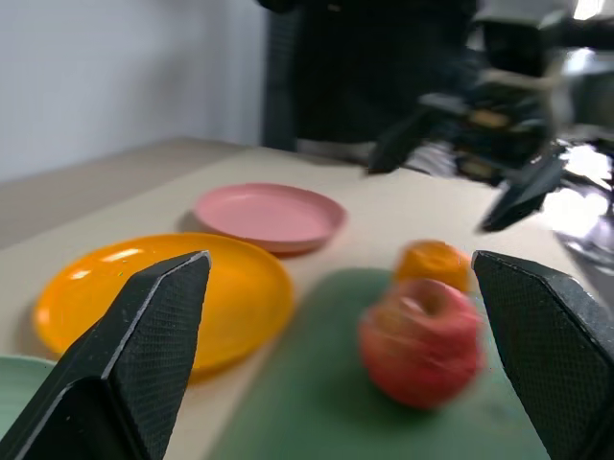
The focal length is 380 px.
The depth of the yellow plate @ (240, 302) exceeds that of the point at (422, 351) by 11.4 cm.
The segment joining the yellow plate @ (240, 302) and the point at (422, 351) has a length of 16.7 cm.
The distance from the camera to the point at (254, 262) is 37.1 cm.
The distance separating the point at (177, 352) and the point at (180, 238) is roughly 32.4 cm.
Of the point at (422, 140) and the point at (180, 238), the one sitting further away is the point at (180, 238).
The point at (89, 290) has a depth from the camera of 31.3 cm.
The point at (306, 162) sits 85.7 cm from the camera.
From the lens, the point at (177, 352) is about 7.9 cm away.
